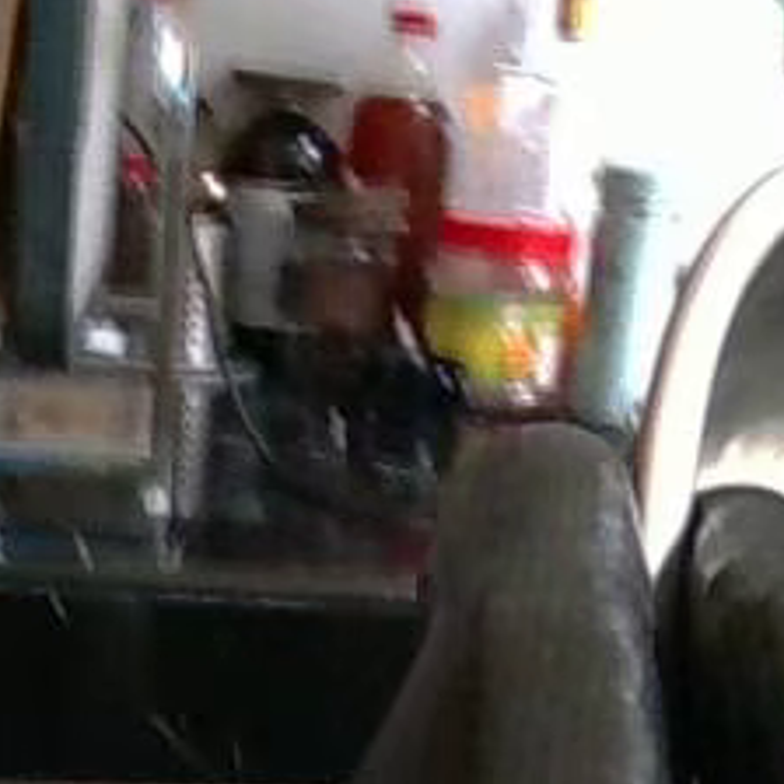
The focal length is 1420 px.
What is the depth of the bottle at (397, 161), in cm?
97.2
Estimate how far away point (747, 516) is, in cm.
9.2
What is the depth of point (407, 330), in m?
0.925
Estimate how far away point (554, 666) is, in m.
0.067
